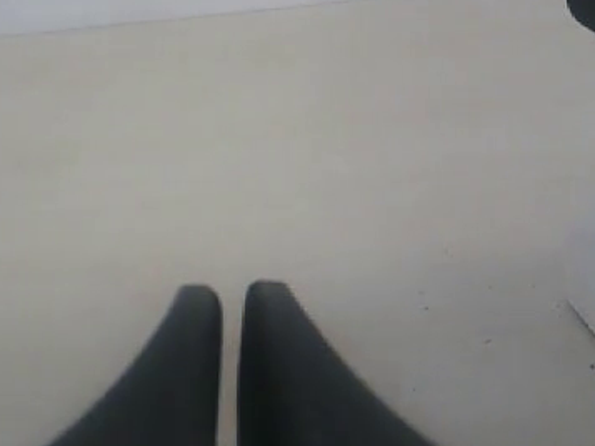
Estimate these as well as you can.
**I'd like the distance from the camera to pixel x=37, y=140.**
Pixel x=37, y=140 sits about 21 in away.

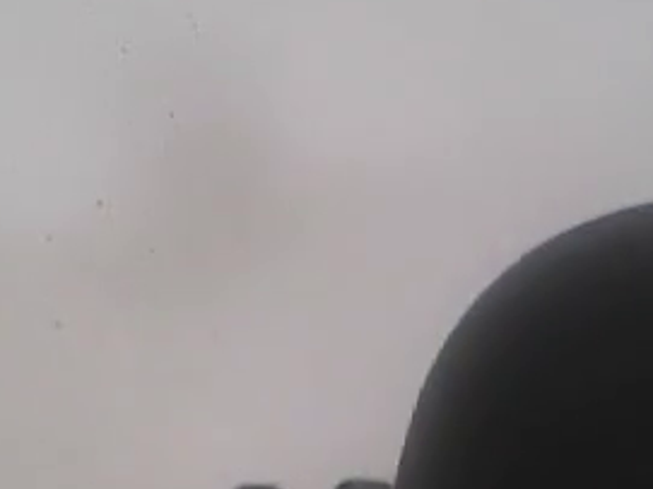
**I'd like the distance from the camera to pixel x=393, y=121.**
Pixel x=393, y=121 sits about 27 in away.

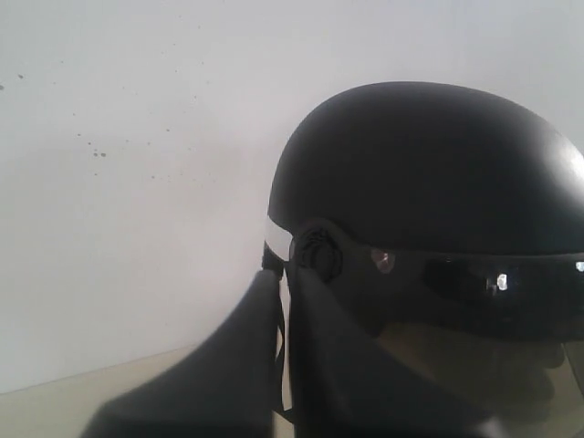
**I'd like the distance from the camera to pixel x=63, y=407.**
Pixel x=63, y=407 sits about 24 in away.

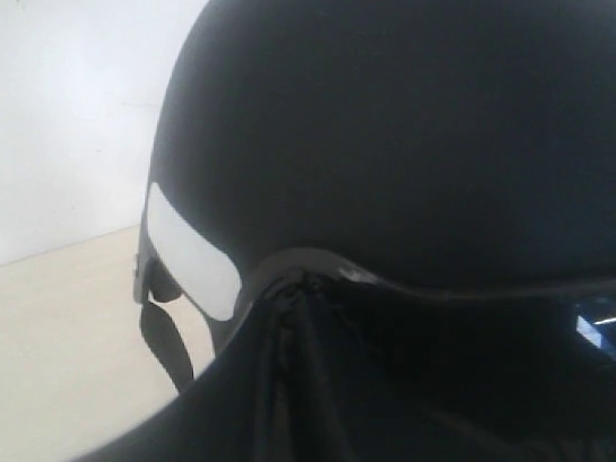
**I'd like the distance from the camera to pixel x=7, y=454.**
Pixel x=7, y=454 sits about 17 in away.

